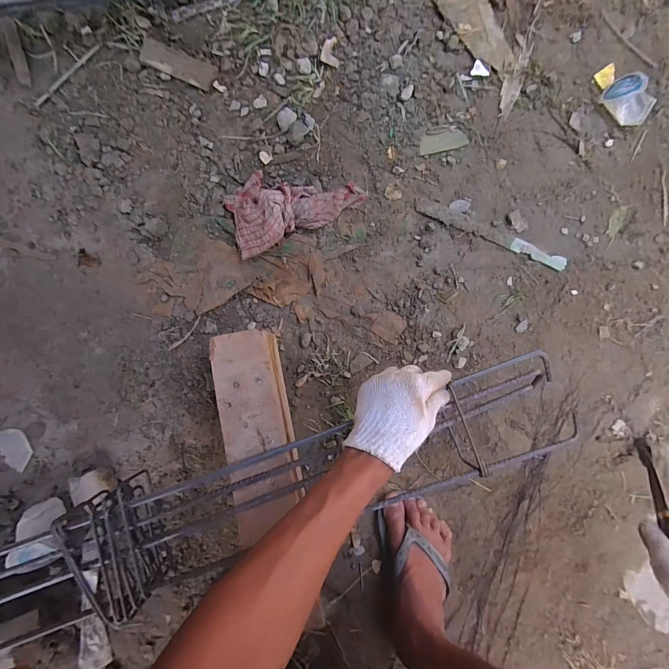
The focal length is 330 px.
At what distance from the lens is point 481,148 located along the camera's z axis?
65.5 centimetres

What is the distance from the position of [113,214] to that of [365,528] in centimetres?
71.8

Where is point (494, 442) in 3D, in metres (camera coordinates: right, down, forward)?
(0.287, 0.193, 0.599)

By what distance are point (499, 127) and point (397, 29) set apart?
0.894 ft

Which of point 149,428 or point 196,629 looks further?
point 149,428

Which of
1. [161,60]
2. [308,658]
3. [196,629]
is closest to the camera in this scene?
[196,629]

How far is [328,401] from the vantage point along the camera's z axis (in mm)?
606

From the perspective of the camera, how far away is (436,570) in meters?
0.519

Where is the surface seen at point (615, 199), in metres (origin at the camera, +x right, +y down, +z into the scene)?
(0.552, -0.265, 0.657)

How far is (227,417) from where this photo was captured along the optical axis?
444 millimetres

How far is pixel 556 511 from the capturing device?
58.6 centimetres

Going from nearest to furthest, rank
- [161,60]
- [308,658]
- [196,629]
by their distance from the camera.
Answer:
1. [196,629]
2. [308,658]
3. [161,60]

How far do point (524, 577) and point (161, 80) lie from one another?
3.619ft

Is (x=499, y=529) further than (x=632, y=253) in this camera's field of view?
No

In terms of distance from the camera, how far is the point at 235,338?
1.494 ft

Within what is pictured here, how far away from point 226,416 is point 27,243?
1.693 ft

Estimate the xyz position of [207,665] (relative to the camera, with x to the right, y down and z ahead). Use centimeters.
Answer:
(-8.9, 23.3, 23.5)

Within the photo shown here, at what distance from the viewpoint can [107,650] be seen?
0.547 m

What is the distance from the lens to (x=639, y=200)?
2.162ft

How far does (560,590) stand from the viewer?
1.897 feet

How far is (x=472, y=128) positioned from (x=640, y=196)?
0.359 m

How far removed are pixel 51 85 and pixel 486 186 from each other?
83.3 cm

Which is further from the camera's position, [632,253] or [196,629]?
[632,253]
